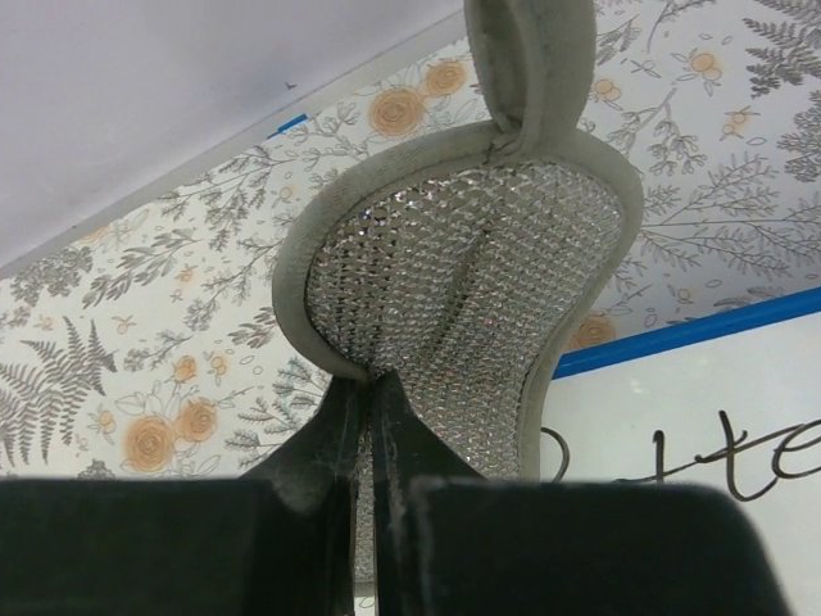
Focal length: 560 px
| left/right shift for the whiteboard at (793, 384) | Right by 4.9 inches |
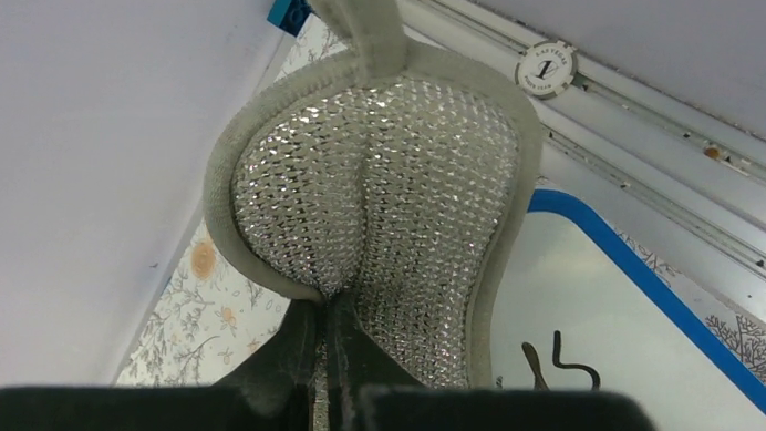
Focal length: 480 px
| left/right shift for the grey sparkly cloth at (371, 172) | Right by 0.5 inches |
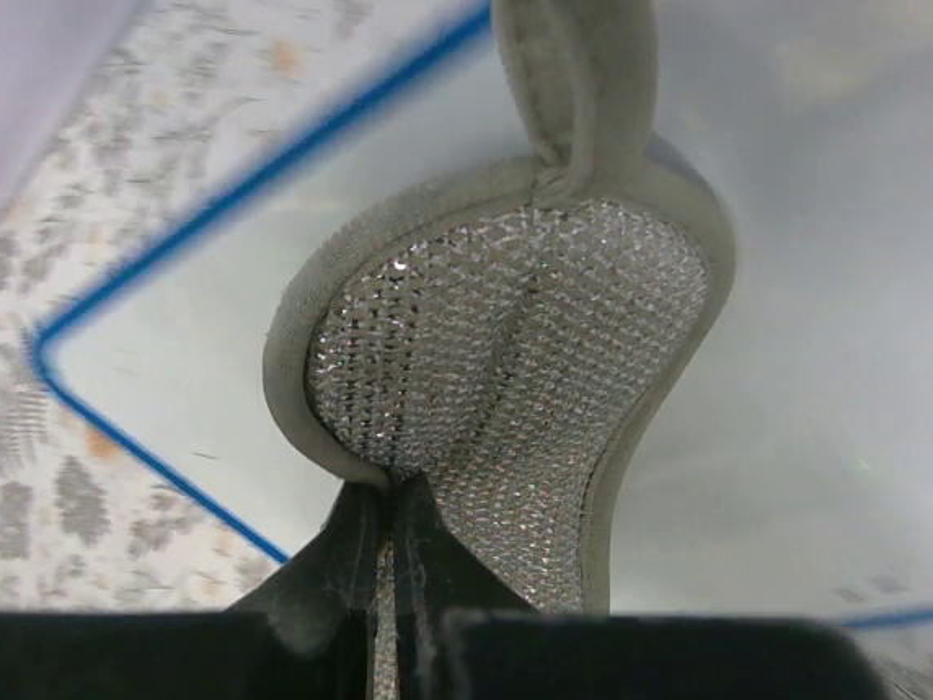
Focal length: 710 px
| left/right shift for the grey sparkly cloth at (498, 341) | Right by 0.7 inches |
